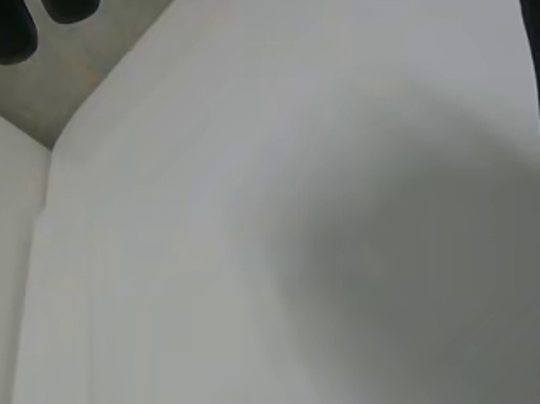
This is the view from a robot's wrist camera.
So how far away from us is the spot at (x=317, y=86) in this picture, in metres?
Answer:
0.330m
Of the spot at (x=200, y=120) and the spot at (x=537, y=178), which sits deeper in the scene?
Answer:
the spot at (x=200, y=120)
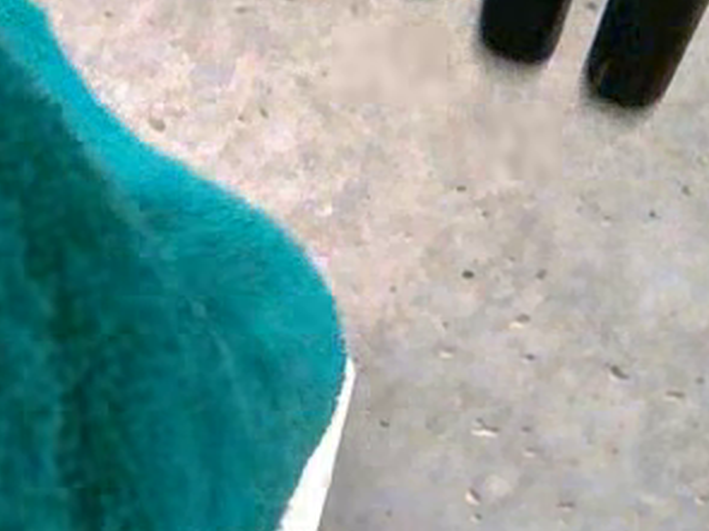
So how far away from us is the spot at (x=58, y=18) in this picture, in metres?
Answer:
0.489m
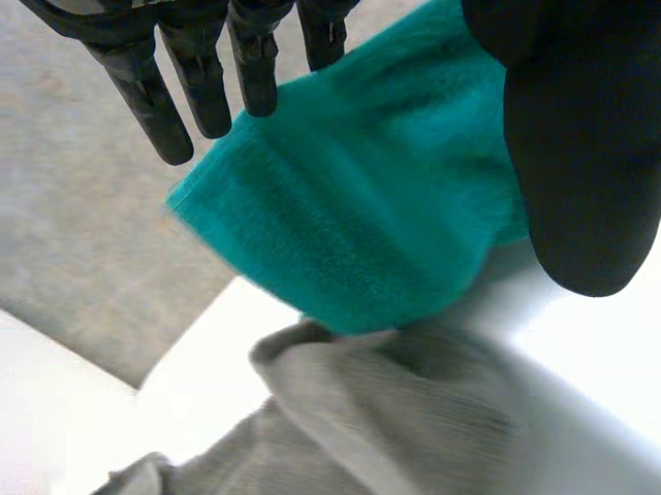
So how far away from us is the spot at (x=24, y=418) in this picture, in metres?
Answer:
0.494m
